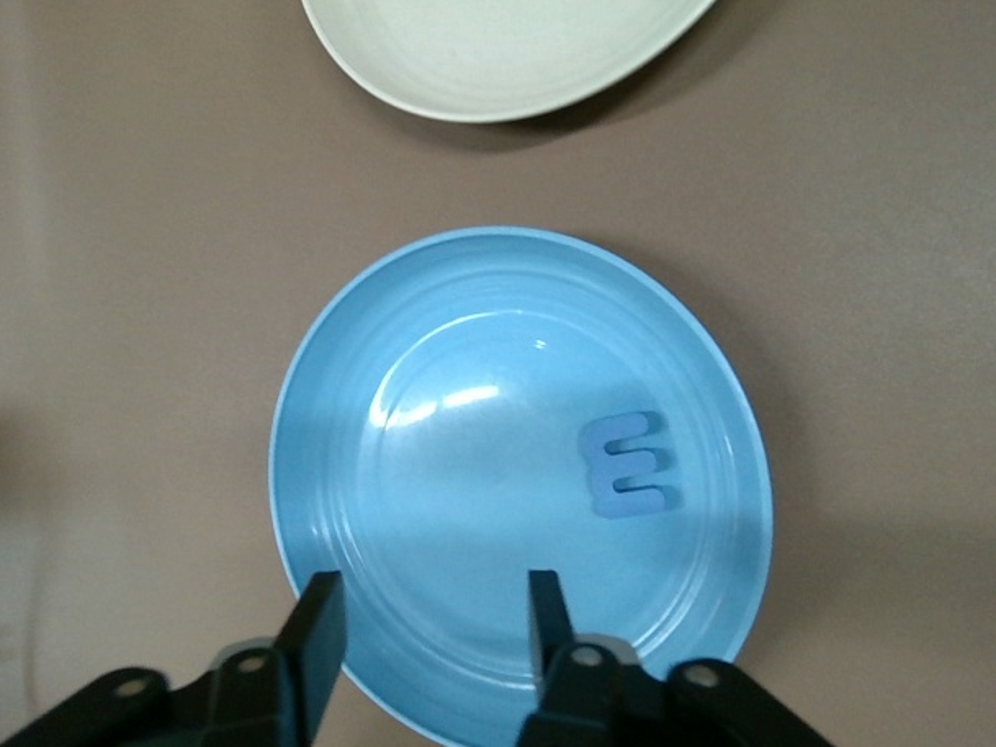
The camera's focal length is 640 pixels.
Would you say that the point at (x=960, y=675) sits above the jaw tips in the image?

No

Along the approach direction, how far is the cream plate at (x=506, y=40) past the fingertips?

10.8 centimetres

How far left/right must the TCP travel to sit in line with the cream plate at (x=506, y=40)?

Right 2.4 centimetres

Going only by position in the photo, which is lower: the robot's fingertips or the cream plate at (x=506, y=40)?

The robot's fingertips

